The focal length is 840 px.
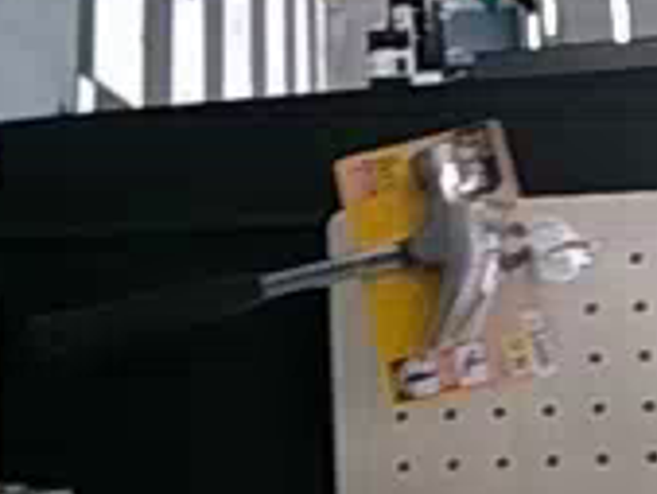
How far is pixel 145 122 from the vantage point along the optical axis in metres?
0.570

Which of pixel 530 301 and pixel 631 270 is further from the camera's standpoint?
pixel 631 270

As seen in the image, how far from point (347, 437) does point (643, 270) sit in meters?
0.203

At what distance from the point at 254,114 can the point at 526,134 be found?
7.02 inches

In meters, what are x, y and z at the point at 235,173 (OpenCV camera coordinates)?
(-0.059, -0.049, 0.552)

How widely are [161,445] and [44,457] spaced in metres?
0.076

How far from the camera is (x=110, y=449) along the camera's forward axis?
0.544 meters

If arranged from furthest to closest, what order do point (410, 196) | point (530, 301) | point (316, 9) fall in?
point (316, 9) > point (410, 196) > point (530, 301)

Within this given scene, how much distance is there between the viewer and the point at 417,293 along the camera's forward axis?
1.429 ft

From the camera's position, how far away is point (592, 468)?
482mm

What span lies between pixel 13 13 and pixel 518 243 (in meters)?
0.843

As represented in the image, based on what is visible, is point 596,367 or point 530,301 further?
point 596,367

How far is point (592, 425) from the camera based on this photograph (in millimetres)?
485

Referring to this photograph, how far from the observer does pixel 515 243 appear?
430 millimetres

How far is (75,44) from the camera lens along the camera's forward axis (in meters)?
1.205

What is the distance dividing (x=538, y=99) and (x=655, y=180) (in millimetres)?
90

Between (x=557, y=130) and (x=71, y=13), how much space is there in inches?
35.03

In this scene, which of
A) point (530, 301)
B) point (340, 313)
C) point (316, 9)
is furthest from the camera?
point (316, 9)

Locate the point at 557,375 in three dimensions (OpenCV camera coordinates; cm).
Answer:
(13.6, 7.6, 49.2)

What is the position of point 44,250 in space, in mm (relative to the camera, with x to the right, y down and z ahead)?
(-184, 2, 566)

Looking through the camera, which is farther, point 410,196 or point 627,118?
point 627,118

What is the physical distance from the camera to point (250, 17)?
2098mm

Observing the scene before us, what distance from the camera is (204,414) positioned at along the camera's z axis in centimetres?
53.8
